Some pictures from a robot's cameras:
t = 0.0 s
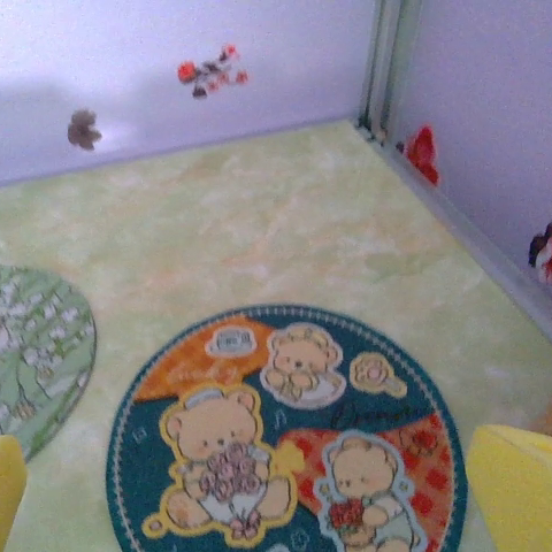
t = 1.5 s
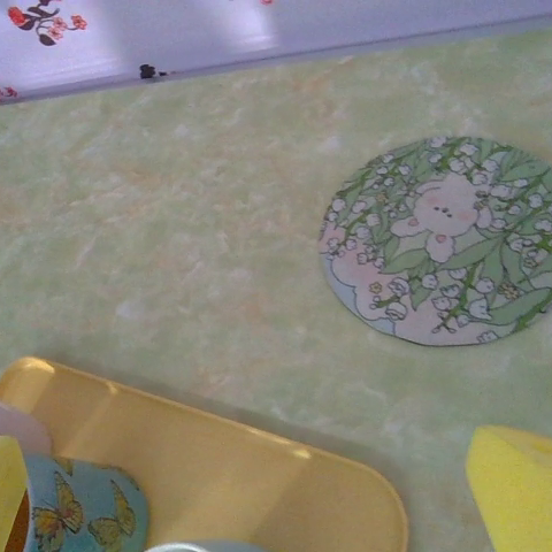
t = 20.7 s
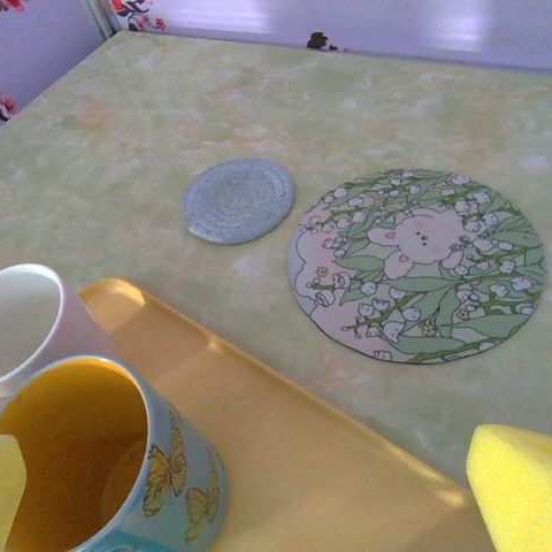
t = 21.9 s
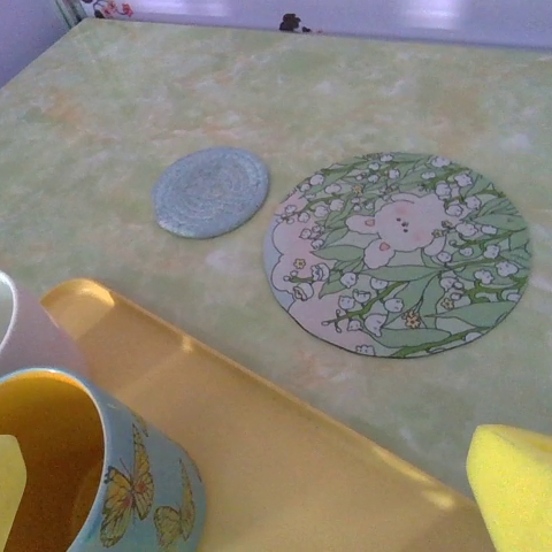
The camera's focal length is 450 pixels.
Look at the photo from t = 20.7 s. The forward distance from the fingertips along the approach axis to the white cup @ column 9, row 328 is 7.1 inches.
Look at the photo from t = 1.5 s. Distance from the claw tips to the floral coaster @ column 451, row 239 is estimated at 11.5 inches.
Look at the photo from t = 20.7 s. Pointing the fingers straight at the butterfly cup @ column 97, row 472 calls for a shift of 3.4 inches to the left and 5.8 inches down.
